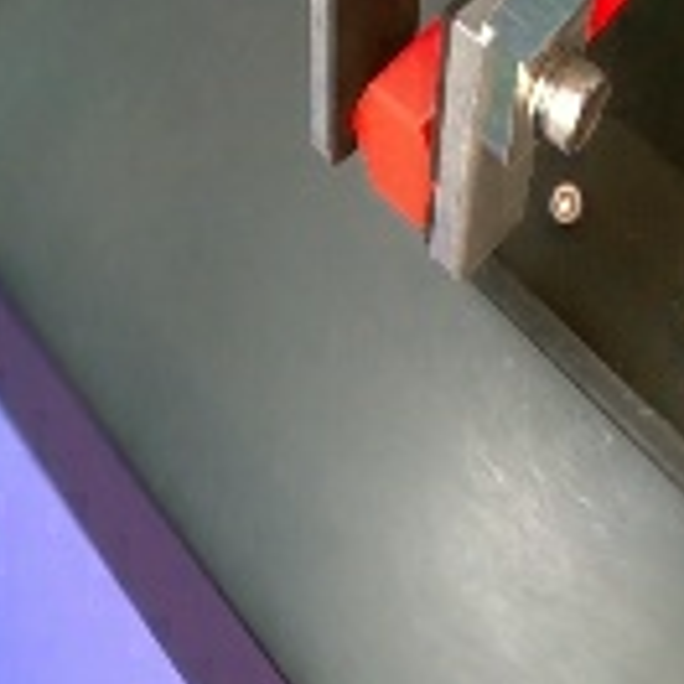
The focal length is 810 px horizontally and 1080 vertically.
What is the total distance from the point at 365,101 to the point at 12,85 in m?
0.272

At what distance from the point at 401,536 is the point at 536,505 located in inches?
1.77

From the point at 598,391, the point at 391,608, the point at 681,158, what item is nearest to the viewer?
the point at 598,391

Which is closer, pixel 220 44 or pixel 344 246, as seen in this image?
pixel 344 246

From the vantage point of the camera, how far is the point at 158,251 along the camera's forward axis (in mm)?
323

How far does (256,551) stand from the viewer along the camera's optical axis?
0.288m

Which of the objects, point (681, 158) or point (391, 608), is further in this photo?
point (391, 608)

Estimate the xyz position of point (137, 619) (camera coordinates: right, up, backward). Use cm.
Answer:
(-6.0, -6.1, -24.0)

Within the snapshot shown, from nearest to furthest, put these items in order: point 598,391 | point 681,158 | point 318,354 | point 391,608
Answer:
point 598,391 < point 681,158 < point 391,608 < point 318,354

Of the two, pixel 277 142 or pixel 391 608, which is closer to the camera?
pixel 391 608

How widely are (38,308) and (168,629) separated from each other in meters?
0.145

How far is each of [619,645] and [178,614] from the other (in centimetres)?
13.4

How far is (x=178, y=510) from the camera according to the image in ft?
0.995

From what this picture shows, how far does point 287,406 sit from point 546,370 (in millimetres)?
92

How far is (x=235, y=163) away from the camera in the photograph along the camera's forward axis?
313 millimetres

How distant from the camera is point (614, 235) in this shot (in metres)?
0.244

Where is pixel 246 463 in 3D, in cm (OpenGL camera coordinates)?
(-3.4, -3.3, -29.4)

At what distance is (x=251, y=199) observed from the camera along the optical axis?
12.12 inches

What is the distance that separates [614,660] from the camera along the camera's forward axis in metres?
0.236

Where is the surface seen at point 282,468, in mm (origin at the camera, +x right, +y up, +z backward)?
(-21, -34, -288)

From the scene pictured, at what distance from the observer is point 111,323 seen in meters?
0.327

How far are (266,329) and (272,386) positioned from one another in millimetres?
16

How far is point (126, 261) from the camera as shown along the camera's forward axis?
32.8cm
